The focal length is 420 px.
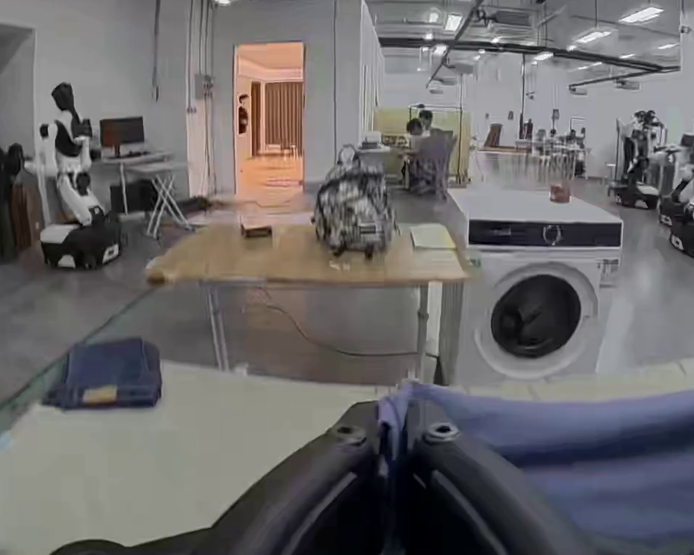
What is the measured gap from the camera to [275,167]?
6759 mm

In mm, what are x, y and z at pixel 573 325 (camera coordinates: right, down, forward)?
(858, 205, 1444)

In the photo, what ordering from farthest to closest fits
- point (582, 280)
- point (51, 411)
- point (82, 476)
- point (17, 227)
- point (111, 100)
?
point (111, 100), point (17, 227), point (582, 280), point (51, 411), point (82, 476)

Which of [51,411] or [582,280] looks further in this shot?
[582,280]

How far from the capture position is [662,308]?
249.0 centimetres

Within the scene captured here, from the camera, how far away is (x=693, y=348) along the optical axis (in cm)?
196.0

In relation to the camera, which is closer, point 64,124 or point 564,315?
point 564,315

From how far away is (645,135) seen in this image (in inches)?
207.43

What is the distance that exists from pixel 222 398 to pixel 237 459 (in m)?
0.199

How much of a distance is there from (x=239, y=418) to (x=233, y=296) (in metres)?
2.218

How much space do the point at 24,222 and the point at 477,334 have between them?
4.575m

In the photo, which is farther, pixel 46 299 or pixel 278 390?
pixel 46 299

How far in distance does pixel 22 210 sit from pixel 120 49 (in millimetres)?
2715

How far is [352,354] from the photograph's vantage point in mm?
2241

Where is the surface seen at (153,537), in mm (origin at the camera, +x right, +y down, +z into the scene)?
(-303, 410, 536)

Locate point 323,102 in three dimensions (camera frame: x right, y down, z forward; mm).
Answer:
(-386, -2618, 5916)

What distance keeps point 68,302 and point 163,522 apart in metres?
2.722

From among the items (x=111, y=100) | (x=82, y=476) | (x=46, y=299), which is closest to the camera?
(x=82, y=476)

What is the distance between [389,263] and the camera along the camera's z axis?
127.0cm

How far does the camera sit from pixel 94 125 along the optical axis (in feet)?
14.851

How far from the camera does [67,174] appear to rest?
3.037 metres

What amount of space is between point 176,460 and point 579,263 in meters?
1.341

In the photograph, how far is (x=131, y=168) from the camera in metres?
4.731
